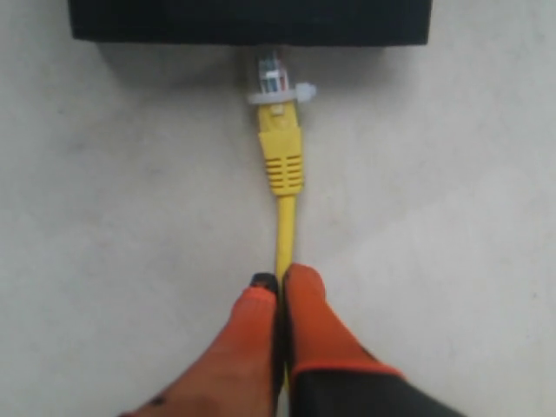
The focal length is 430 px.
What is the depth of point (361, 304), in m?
0.151
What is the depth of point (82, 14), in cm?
9.0
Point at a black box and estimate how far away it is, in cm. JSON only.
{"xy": [232, 22], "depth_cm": 9.5}
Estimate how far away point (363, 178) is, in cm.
13.8
